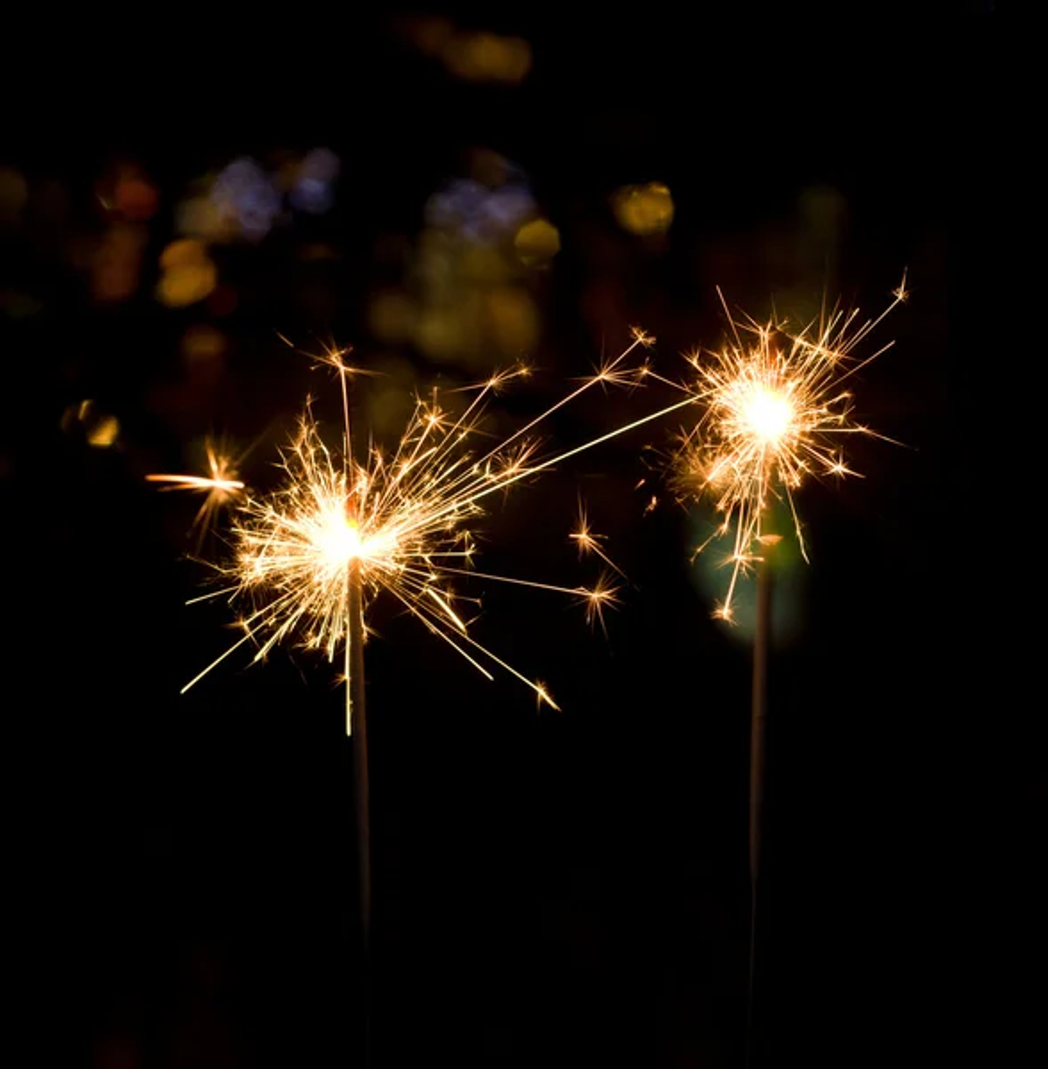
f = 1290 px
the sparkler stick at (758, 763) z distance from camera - 11.5 inches
